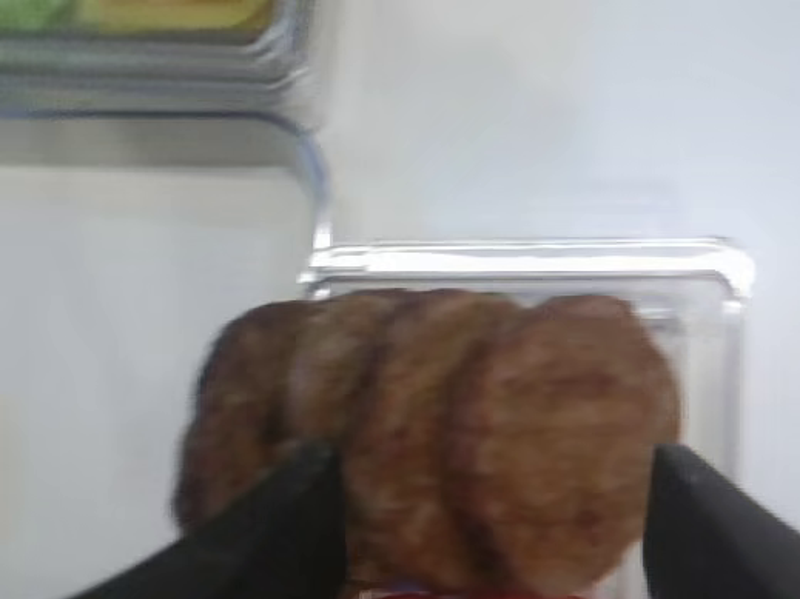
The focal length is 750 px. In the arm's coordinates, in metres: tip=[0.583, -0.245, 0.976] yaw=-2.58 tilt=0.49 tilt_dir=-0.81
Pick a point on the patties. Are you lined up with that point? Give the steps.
Patties: at (453, 439)
Going straight down, the gripper lands at: (526, 466)
Gap right in the image: about -0.019 m
Gap up in the image: about 0.009 m
Image right, in the arm's axes = (cos(yaw), sin(yaw)) = (cos(-2.58), sin(-2.58)) = (-0.846, -0.533)
Image up, in the arm's axes = (-sin(yaw), cos(yaw)) = (0.533, -0.846)
Move = gap right * image right + gap up * image up = -0.019 * (-0.846, -0.533) + 0.009 * (0.533, -0.846) = (0.021, 0.003) m
Target = tip + move = (0.583, -0.245) + (0.021, 0.003) = (0.604, -0.242) m
Distance to move = sqrt(0.021^2 + 0.003^2) = 0.021 m
Lined up (within 0.02 m)? 0.021 >= 0.02, so no
